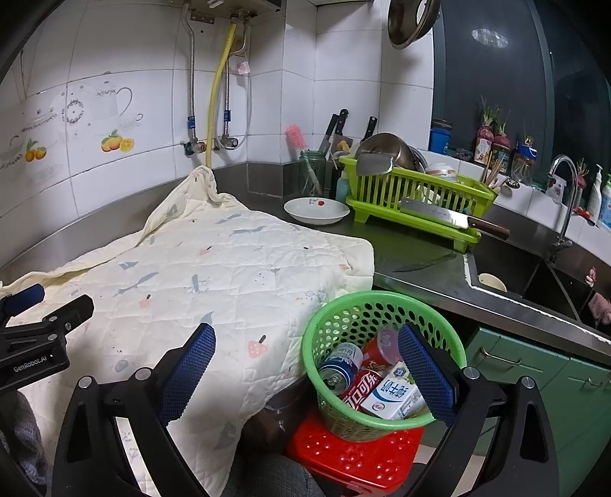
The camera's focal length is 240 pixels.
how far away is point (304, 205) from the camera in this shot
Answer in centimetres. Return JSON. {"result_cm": 70.9}
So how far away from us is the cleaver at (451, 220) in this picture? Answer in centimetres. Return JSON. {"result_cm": 49.2}
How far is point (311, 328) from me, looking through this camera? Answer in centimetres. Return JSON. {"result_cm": 35.7}
